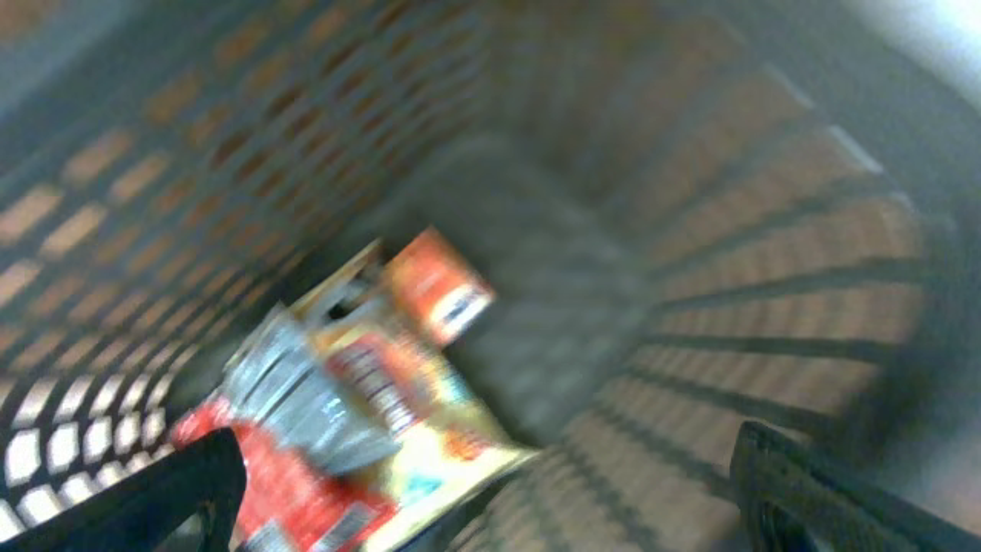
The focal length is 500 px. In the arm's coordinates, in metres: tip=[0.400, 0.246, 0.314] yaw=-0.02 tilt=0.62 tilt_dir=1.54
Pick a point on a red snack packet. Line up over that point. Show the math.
Red snack packet: pixel (304, 512)
Going straight down, the gripper lands at: (484, 382)
Gap right in the picture ≈ -0.116 m
Gap up in the picture ≈ -0.083 m
Picture right, in the arm's axes = (cos(yaw), sin(yaw)) = (cos(-0.02), sin(-0.02)) = (1.000, -0.020)
Picture up, in the arm's axes = (-sin(yaw), cos(yaw)) = (0.020, 1.000)
Move = gap right × picture right + gap up × picture up = -0.116 × (1.000, -0.020) + (-0.083) × (0.020, 1.000) = (-0.118, -0.081) m
Target = tip + move = (0.400, 0.246) + (-0.118, -0.081) = (0.282, 0.165) m
Length of the move = √((-0.118)² + (-0.081)²) = 0.143 m
Lined up before the move (within 0.02 m)? 0.143 ≥ 0.02, so no
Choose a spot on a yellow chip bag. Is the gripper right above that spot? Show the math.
Yellow chip bag: pixel (457, 453)
Going straight down, the gripper lands at: (484, 382)
Gap right in the picture ≈ -0.018 m
Gap up in the picture ≈ -0.045 m
Picture right, in the arm's axes = (cos(yaw), sin(yaw)) = (cos(-0.02), sin(-0.02)) = (1.000, -0.020)
Picture up, in the arm's axes = (-sin(yaw), cos(yaw)) = (0.020, 1.000)
Move = gap right × picture right + gap up × picture up = -0.018 × (1.000, -0.020) + (-0.045) × (0.020, 1.000) = (-0.019, -0.045) m
Target = tip + move = (0.400, 0.246) + (-0.019, -0.045) = (0.381, 0.201) m
Length of the move = √((-0.019)² + (-0.045)²) = 0.049 m
Lined up (within 0.02 m)? 0.049 ≥ 0.02, so no
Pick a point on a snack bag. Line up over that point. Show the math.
Snack bag: pixel (440, 292)
Going straight down, the gripper lands at: (484, 382)
Gap right in the picture ≈ -0.033 m
Gap up in the picture ≈ 0.066 m
Picture right, in the arm's axes = (cos(yaw), sin(yaw)) = (cos(-0.02), sin(-0.02)) = (1.000, -0.020)
Picture up, in the arm's axes = (-sin(yaw), cos(yaw)) = (0.020, 1.000)
Move = gap right × picture right + gap up × picture up = -0.033 × (1.000, -0.020) + 0.066 × (0.020, 1.000) = (-0.032, 0.067) m
Target = tip + move = (0.400, 0.246) + (-0.032, 0.067) = (0.368, 0.313) m
Length of the move = √((-0.032)² + 0.067²) = 0.074 m
Lined up before the move (within 0.02 m)? 0.074 ≥ 0.02, so no
